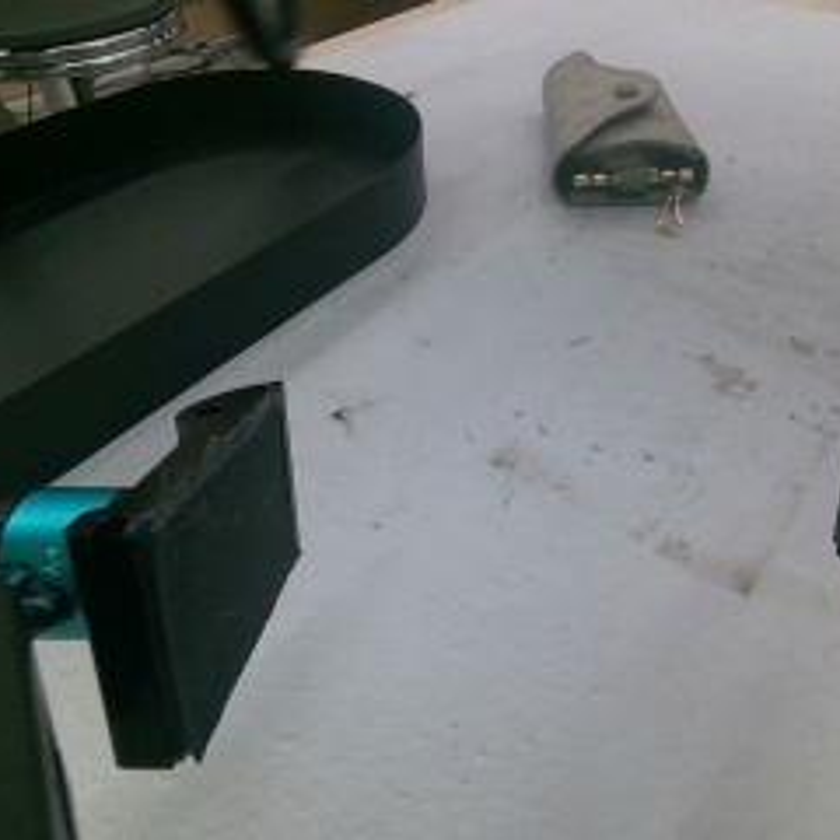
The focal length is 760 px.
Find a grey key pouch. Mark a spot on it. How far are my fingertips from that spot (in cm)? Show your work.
Where the fingertips would meet: pixel (569, 463), depth ~ 11.2 cm
Grey key pouch: pixel (628, 148), depth ~ 29.9 cm
Forward = object depth - fingertip depth = 29.9 - 11.2 = 18.7 cm
Right of the fingertips ~ 4.1 cm
Down from the fingertips ~ -11.3 cm
Distance = sqrt(forward**2 + right**2 + down**2) = sqrt(18.7**2 + 4.1**2 + (-11.3)**2) = 22.2 cm
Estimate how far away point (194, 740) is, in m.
0.075
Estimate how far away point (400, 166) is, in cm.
27.8
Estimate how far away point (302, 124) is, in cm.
35.5
